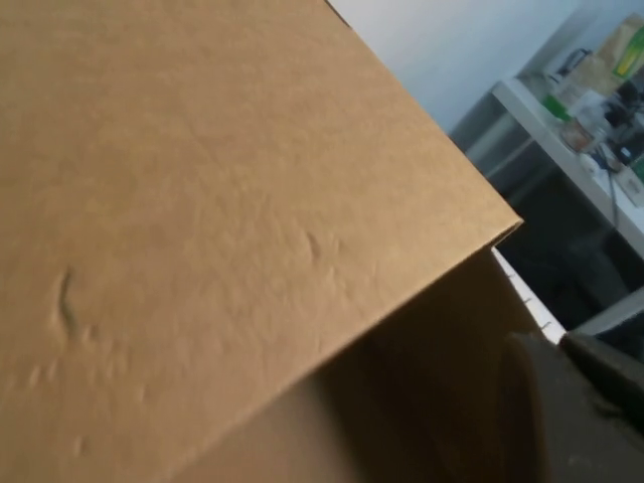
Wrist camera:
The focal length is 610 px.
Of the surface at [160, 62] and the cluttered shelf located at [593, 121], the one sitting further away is the cluttered shelf located at [593, 121].
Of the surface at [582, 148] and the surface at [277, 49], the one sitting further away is the surface at [582, 148].
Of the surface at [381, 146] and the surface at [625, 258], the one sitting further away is the surface at [625, 258].
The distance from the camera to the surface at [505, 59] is 133cm.
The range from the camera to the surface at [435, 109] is 126cm.
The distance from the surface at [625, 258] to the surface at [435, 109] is 67cm.
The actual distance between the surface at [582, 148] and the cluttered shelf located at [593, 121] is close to 11cm.
